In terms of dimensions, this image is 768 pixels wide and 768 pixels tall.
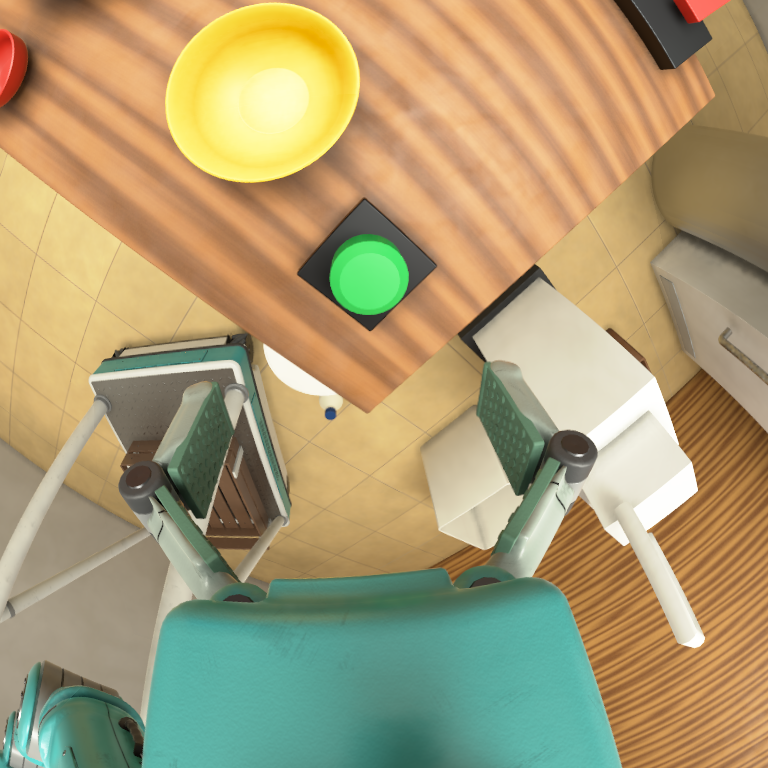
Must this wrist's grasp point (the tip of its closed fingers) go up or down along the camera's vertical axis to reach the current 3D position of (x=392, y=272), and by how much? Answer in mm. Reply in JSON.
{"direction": "up", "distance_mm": 93}

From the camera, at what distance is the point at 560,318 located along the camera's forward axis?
82.5 cm

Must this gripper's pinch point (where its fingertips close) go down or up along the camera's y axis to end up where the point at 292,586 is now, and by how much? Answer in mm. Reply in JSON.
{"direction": "down", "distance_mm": 30}

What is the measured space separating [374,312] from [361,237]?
0.064 meters

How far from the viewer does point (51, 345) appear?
109.2 centimetres

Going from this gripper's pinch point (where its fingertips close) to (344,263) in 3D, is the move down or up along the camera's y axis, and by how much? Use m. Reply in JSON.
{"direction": "up", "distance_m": 0.098}

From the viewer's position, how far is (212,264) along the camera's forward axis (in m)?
0.308

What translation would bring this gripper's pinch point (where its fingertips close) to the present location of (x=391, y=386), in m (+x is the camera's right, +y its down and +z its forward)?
(0.020, -0.002, 0.272)

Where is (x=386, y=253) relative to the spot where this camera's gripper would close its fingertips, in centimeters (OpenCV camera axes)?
(1.4, -10.6, 13.9)

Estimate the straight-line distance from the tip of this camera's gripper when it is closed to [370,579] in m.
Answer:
0.084

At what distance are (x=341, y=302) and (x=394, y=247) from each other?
0.063 meters

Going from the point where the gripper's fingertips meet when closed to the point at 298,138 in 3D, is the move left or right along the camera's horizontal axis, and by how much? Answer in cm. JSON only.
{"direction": "left", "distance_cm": 5.6}

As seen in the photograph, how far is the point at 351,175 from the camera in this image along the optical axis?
278mm

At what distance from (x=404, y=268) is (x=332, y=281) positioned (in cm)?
5.9

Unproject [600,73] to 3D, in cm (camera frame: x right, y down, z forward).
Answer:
(20.6, -29.6, 22.1)

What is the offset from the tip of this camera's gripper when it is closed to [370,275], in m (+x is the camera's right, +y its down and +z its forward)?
(0.001, -0.090, 0.147)

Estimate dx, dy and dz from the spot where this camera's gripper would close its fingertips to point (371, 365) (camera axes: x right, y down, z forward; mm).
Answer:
(-1, -24, 254)

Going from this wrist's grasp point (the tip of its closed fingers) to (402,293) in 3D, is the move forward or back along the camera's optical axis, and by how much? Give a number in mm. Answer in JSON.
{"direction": "forward", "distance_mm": 163}

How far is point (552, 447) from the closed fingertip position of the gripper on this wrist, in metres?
0.073

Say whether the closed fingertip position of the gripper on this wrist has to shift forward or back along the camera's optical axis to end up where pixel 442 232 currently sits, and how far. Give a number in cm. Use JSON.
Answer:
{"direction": "forward", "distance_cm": 17.8}
